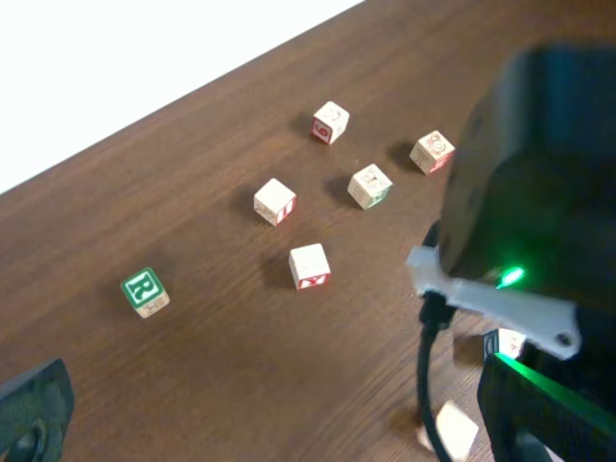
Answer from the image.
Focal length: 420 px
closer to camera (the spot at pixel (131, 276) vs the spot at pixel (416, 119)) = The spot at pixel (131, 276).
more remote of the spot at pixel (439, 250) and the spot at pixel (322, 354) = The spot at pixel (322, 354).
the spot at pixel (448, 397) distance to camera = 14.9 in.
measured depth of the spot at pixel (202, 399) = 14.0 in.
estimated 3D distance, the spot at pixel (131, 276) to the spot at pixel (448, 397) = 12.4 in.
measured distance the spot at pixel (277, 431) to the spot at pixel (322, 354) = 3.0 in.
